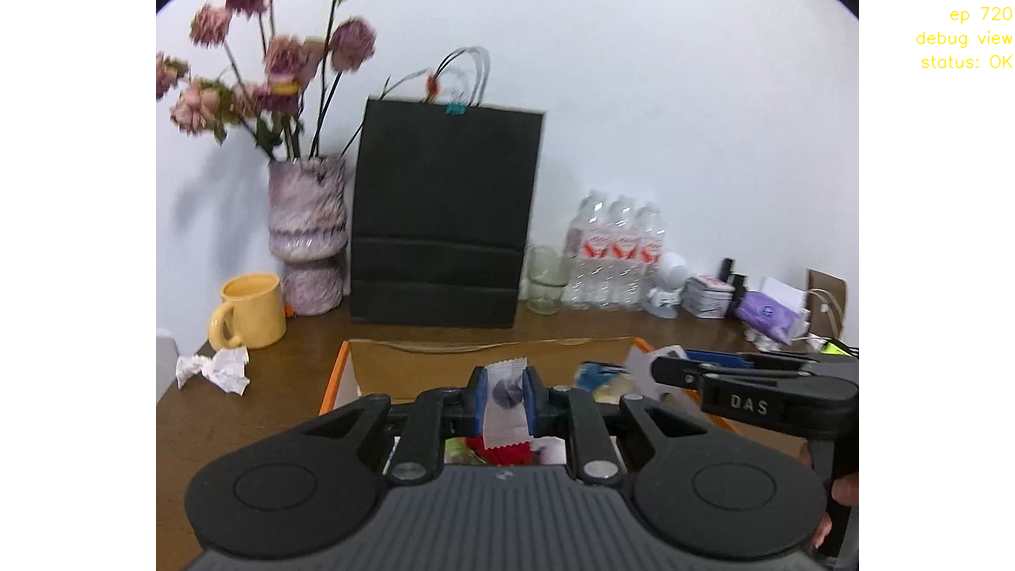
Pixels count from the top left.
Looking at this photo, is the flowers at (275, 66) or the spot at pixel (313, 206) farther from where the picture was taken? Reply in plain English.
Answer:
The spot at pixel (313, 206).
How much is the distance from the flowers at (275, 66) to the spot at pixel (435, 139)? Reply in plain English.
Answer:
My estimate is 0.247 metres.
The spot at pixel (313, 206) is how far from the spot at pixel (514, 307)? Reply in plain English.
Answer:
Around 0.342 metres.
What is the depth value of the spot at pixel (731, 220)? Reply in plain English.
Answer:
I'd say 0.669 metres.
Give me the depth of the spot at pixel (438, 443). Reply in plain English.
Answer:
I'd say 0.068 metres.
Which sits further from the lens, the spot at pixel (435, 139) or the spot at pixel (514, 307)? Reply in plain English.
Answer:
The spot at pixel (514, 307) is the more distant one.
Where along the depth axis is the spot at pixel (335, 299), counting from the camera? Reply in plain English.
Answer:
That's 0.491 metres.
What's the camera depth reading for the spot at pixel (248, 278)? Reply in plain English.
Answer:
Roughly 0.382 metres.
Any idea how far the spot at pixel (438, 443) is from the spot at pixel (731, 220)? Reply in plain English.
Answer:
roughly 0.870 metres
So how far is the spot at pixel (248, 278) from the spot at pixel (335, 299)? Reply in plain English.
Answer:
Roughly 0.155 metres in a straight line.
